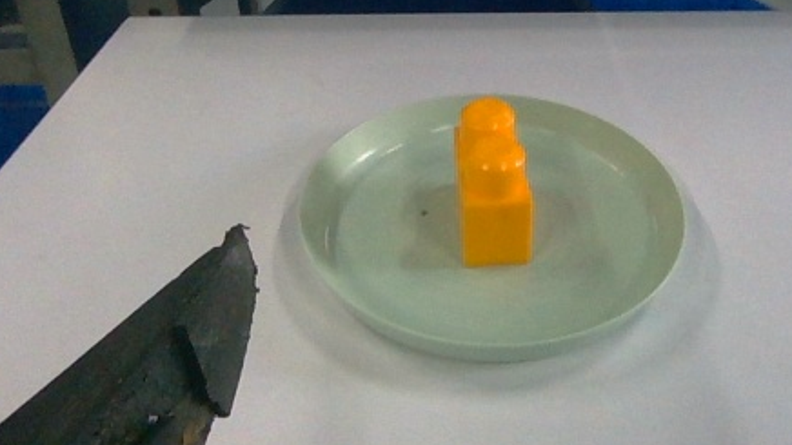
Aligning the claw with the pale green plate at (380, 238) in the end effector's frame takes 5.6 centimeters left and 15.0 centimeters down.
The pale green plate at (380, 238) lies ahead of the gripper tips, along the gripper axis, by 18.5 centimeters.
